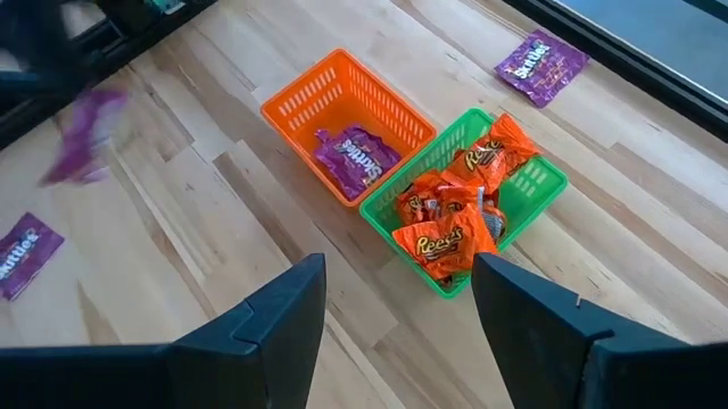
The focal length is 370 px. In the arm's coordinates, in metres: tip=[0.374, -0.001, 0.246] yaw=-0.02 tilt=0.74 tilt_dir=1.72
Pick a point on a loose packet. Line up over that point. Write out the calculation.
Loose packet: pixel (542, 65)
Spot straight below the gripper: (427, 325)
Gap right in the image ~ 0.143 m
Gap up in the image ~ 0.281 m
Image right, in the arm's axes = (cos(yaw), sin(yaw)) = (cos(-0.02), sin(-0.02)) = (1.000, -0.020)
Image up, in the arm's axes = (-sin(yaw), cos(yaw)) = (0.020, 1.000)
Move = gap right * image right + gap up * image up = 0.143 * (1.000, -0.020) + 0.281 * (0.020, 1.000) = (0.149, 0.278) m
New position = tip + move = (0.374, -0.001) + (0.149, 0.278) = (0.523, 0.277) m
Distance to move = sqrt(0.149**2 + 0.278**2) = 0.315 m
Lined up already (within 0.02 m)? 0.315 >= 0.02, so no
